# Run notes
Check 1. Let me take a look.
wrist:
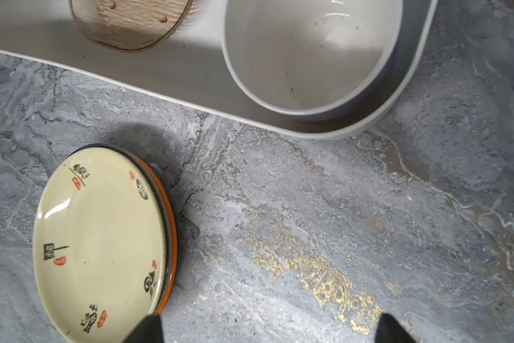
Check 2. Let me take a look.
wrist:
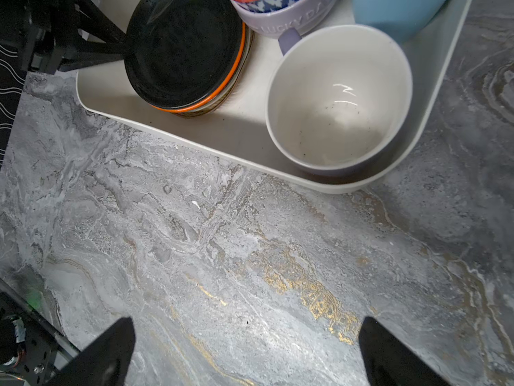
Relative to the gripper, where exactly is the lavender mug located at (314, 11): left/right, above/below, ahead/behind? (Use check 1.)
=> 0.035m right, then 0.071m up, then 0.173m forward
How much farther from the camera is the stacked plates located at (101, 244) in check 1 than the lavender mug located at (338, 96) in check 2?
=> 0.074m
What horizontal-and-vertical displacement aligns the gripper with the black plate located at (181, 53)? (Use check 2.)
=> 0.075m left, then 0.111m up
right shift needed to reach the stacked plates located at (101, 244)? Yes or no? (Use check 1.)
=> No
